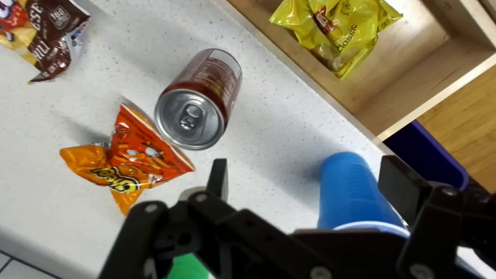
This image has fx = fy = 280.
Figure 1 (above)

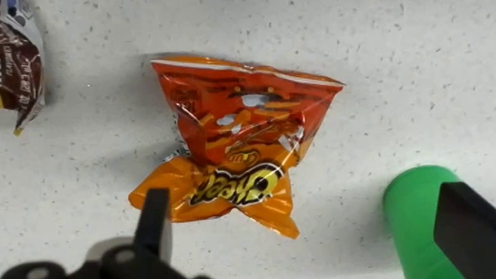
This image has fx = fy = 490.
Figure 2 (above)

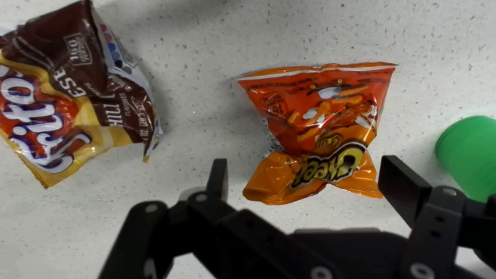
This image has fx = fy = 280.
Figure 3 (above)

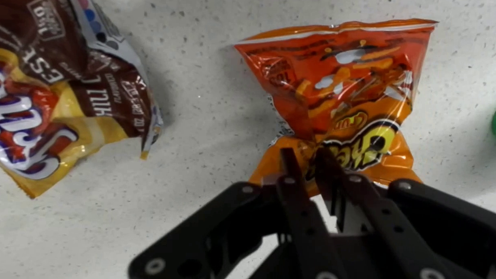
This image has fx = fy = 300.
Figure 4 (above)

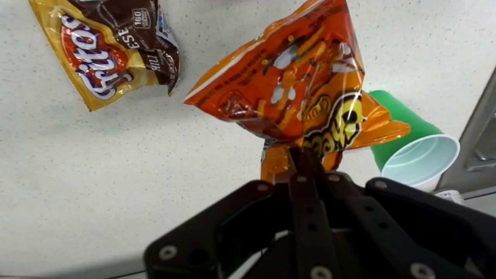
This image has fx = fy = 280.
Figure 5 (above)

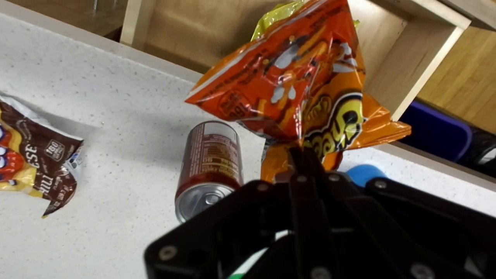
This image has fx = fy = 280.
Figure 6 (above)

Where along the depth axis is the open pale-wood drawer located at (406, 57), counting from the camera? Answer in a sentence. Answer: I'd say 39.8 centimeters.
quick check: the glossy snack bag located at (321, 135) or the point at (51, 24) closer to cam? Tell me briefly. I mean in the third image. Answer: The point at (51, 24).
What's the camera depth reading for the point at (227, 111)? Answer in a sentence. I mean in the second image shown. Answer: Its depth is about 27.9 centimeters.
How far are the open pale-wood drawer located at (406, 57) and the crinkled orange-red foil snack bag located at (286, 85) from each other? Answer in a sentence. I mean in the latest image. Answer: I'd say 32.3 centimeters.
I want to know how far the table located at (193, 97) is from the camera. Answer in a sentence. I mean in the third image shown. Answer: The table located at (193, 97) sits about 22.1 centimeters away.
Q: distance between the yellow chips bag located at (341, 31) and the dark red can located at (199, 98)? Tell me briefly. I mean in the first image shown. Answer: approx 23.8 centimeters
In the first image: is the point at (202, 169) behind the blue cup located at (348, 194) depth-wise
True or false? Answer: True.
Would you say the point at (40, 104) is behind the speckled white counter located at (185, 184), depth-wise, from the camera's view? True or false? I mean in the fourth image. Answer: False.
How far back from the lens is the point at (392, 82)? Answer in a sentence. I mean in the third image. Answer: The camera is 23.1 centimeters from the point at (392, 82).
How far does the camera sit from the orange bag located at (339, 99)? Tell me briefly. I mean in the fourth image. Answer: 16.2 centimeters.
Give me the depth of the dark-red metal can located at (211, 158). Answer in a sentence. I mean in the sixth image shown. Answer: I'd say 23.2 centimeters.
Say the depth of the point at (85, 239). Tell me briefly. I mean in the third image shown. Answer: About 30.7 centimeters.
